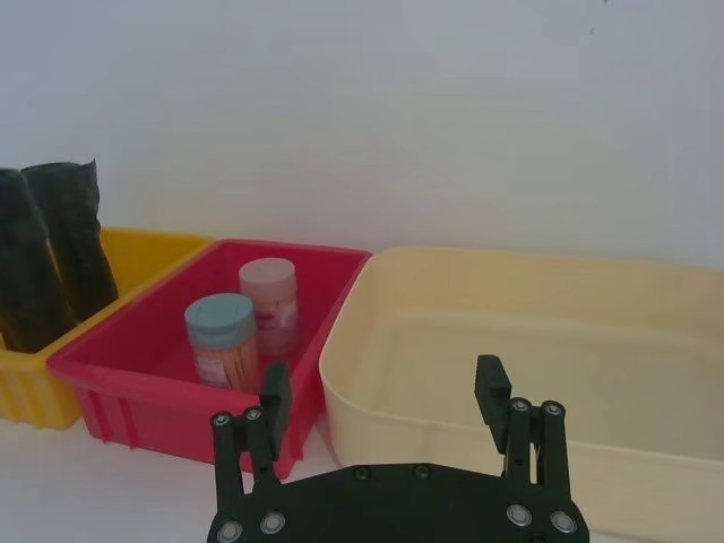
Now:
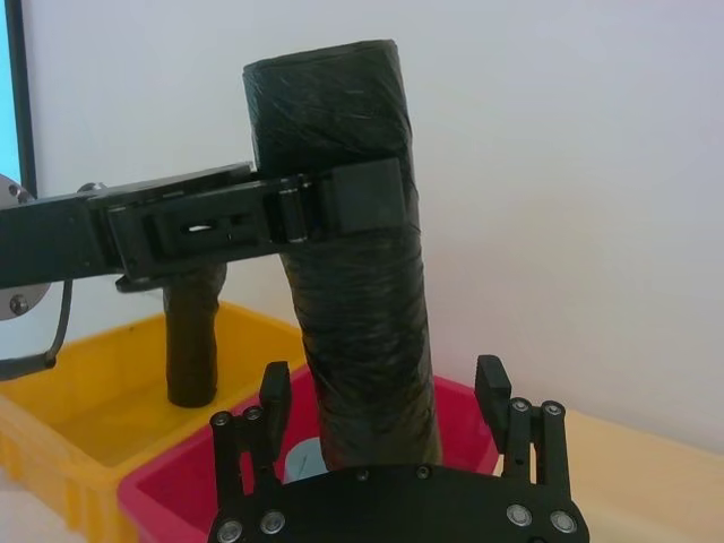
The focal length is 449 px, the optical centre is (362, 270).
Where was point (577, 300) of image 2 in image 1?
[409, 160]
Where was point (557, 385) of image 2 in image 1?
[408, 233]
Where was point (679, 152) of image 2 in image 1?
[461, 21]
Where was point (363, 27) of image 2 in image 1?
out of view
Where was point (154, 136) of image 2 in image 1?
out of view
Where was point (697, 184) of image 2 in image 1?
[478, 47]
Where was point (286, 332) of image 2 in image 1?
[172, 237]
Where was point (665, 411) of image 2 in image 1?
[485, 233]
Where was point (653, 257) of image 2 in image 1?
[457, 113]
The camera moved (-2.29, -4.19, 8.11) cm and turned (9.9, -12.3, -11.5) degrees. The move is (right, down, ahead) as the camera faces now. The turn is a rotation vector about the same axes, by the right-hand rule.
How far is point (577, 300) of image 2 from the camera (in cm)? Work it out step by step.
In image 1: (409, 160)
Lens distortion: small
Without the rotation = (409, 160) rotated by (-9.9, 12.3, 11.5) degrees = (521, 258)
Shift in x = 521 - 577 = -56 px
Pixels from centre = 521 - 362 = 159 px
Depth = (focal length * move right - pixels from centre * move ahead) / shift = (449 * (-2.29) - 159 * 8.11) / (-56) = (-1028.21 - 1289.49) / (-56) = -2317.7 / (-56) = 41.4 cm
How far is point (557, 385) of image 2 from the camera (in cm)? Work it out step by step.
In image 1: (408, 233)
Lens distortion: small
Without the rotation = (408, 233) rotated by (-9.9, 12.3, 11.5) degrees = (508, 331)
Shift in y = 331 - 385 = -54 px
Pixels from centre = 331 - 270 = 61 px
Depth = (focal length * move down - pixels from centre * move ahead) / shift = (449 * (-4.19) - 61 * 8.11) / (-54) = (-1881.31 - 494.71) / (-54) = -2376.02 / (-54) = 44.0 cm
